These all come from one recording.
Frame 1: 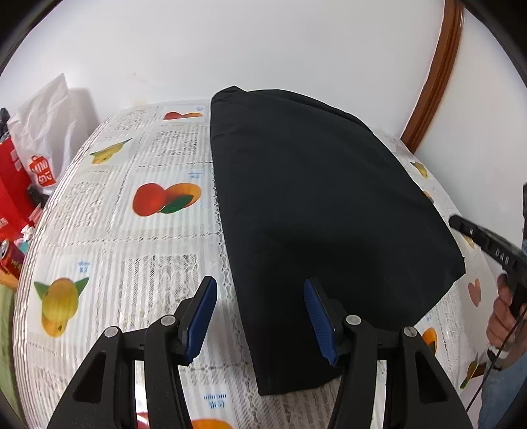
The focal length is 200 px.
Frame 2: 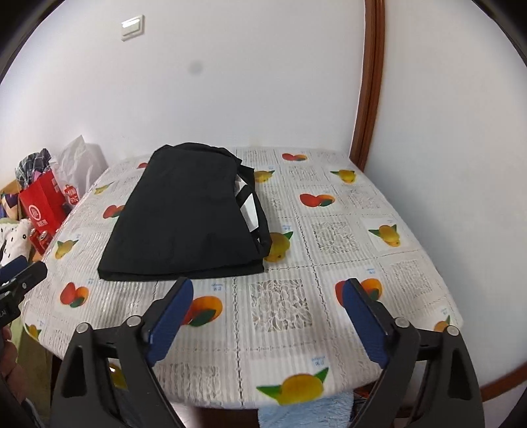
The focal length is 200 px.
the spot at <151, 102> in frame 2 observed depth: 20.7 inches
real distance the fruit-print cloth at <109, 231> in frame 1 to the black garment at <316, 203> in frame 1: 8.5 inches
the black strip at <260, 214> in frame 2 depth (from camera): 13.0 inches
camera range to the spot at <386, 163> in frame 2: 22.0 inches
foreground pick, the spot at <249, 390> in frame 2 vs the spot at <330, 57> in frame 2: the spot at <249, 390> in frame 2
